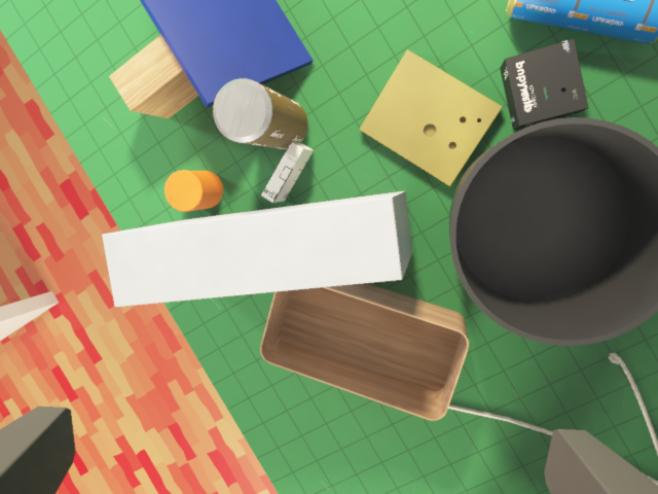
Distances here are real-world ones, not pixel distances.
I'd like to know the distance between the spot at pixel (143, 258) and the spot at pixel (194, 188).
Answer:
About 11.7 cm
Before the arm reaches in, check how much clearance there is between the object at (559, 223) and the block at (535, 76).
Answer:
About 0.6 cm
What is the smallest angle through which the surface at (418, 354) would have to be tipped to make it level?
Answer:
About 0°
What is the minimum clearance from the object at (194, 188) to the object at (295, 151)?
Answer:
About 6.0 cm
